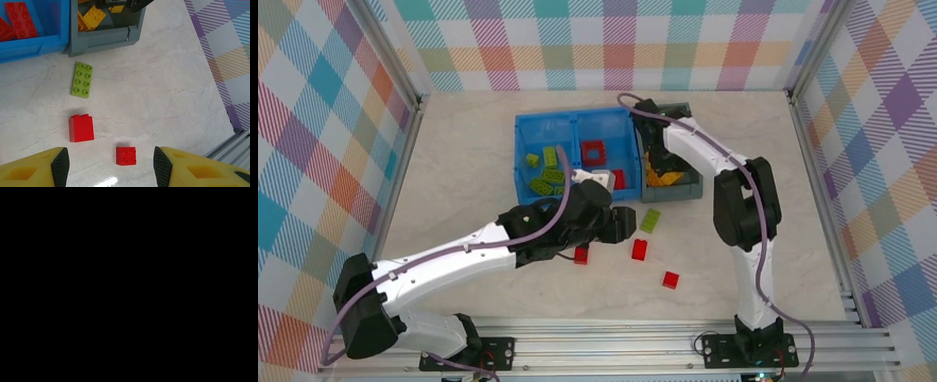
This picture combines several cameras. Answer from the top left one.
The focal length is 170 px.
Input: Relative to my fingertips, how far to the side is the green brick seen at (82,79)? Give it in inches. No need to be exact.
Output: left 2
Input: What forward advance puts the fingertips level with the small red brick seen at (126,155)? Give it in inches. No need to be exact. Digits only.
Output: 6
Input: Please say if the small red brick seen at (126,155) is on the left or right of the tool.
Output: right
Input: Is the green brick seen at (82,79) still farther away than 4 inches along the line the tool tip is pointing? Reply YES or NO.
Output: YES
